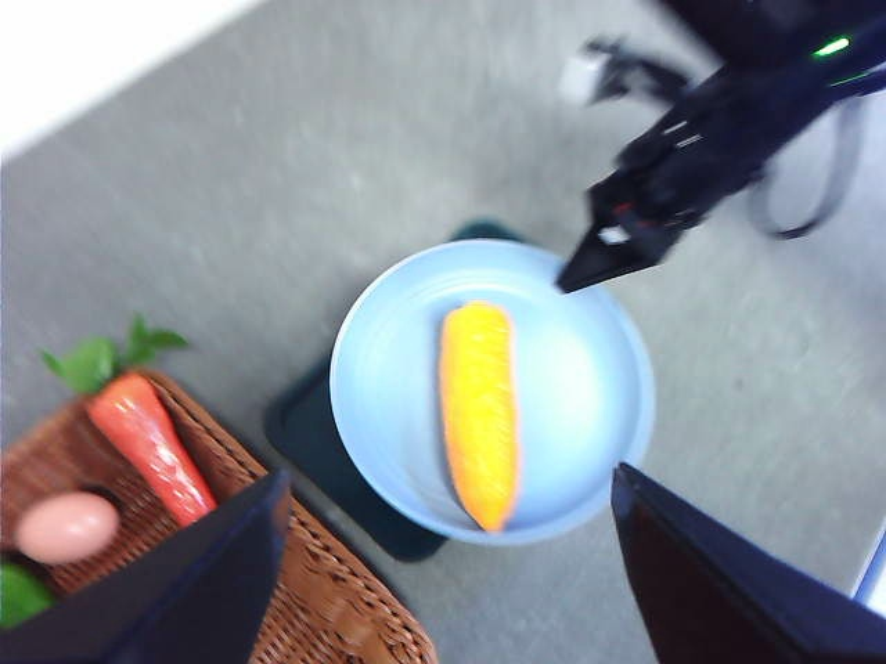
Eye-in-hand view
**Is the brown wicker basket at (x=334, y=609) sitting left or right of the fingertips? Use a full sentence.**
The lateral correction needed for the brown wicker basket at (x=334, y=609) is to the left.

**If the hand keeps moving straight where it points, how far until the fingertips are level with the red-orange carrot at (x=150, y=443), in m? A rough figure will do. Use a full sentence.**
Only counting the approach direction, the red-orange carrot at (x=150, y=443) is forward of the fingertip plane by 0.25 m.

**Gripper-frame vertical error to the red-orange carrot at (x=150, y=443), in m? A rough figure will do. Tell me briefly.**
Go 0.14 m down.

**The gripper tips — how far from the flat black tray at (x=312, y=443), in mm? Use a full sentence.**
Measured at the fingertips, my distance to the flat black tray at (x=312, y=443) is 361 mm.

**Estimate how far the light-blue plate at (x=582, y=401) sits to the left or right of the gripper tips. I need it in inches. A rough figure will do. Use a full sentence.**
The lateral offset of the light-blue plate at (x=582, y=401) from the gripper fingertips is 4 in right.

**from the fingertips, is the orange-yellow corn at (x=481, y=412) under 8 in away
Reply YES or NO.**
NO

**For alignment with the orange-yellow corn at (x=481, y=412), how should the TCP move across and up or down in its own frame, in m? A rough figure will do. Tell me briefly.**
You'd move 0.02 m right and 0.11 m down.

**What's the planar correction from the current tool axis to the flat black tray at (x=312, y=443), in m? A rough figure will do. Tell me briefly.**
It's 0.11 m left and 0.17 m down.

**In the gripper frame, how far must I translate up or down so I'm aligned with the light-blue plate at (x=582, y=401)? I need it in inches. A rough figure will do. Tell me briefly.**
Shift 5 in down.

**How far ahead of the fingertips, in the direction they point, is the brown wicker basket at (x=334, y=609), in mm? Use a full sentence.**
Looking down the gripper's axis, the fingertips are behind the brown wicker basket at (x=334, y=609) by 193 mm.

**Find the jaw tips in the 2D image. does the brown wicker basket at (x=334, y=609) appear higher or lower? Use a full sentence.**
In the 2D image, the brown wicker basket at (x=334, y=609) appears lower than the jaw tips.

